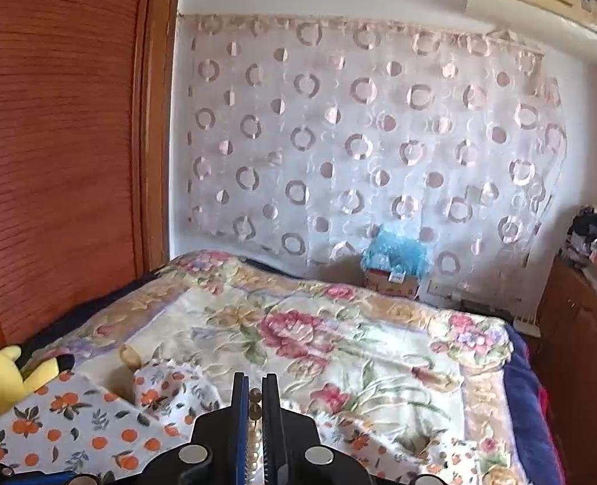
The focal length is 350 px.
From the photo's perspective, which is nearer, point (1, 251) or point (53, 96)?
point (1, 251)

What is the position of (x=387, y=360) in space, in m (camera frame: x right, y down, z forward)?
(0.282, 0.354, 1.031)

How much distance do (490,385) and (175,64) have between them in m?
2.403

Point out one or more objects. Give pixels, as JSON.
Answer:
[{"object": "beads", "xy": [251, 462]}]

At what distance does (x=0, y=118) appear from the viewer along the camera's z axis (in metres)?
0.632

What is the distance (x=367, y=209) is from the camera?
6.628ft

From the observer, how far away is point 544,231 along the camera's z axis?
5.551ft

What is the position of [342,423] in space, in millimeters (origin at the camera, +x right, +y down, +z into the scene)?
(114, 415, 745)

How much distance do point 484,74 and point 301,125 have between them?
110.5 centimetres

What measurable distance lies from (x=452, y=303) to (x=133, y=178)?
1.790 metres

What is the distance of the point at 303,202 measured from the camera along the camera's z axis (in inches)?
82.53

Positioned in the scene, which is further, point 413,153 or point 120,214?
point 413,153

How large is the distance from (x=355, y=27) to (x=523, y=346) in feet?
5.819

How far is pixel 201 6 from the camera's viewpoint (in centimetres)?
188.9

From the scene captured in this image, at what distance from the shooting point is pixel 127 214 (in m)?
1.234

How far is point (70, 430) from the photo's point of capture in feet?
1.084

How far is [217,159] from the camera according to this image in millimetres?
2162

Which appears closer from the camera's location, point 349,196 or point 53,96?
point 53,96
